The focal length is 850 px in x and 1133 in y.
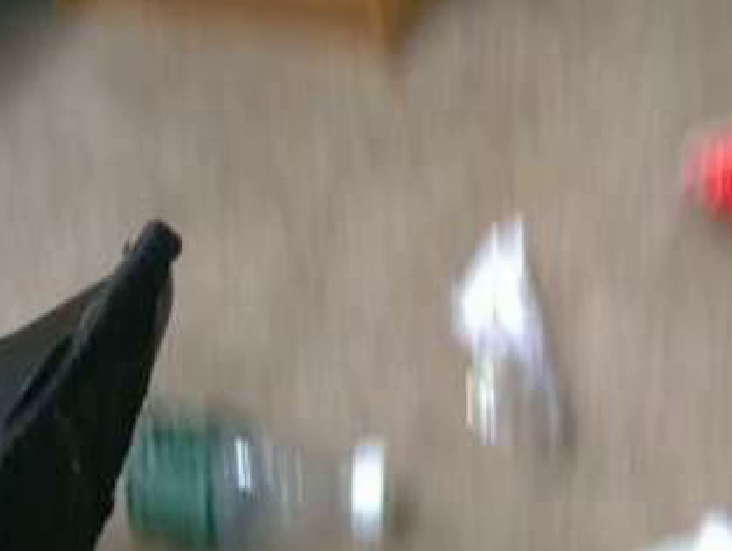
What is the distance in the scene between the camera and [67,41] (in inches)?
35.66

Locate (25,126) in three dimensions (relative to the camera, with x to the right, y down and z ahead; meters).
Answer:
(-0.312, -0.103, 0.840)

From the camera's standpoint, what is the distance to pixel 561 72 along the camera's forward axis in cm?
68.5

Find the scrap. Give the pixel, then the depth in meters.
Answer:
(507, 334), 0.522 meters

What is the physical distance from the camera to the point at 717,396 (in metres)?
0.48

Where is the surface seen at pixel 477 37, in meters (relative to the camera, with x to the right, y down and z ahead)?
(0.099, -0.155, 0.739)

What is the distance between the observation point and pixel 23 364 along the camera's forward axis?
0.323 ft

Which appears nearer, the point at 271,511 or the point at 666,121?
the point at 271,511

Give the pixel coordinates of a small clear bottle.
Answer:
[240, 485]

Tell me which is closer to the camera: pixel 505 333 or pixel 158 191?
pixel 505 333

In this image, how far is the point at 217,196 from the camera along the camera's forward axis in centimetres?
70.7

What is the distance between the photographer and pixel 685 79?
2.103 feet

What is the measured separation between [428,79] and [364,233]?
144 millimetres

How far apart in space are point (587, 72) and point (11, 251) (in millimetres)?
483

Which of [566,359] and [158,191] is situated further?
[158,191]

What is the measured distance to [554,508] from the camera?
468 millimetres

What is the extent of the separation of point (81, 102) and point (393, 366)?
16.98 inches

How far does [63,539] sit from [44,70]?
2.794 ft

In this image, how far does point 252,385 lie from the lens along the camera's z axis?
58.2 centimetres
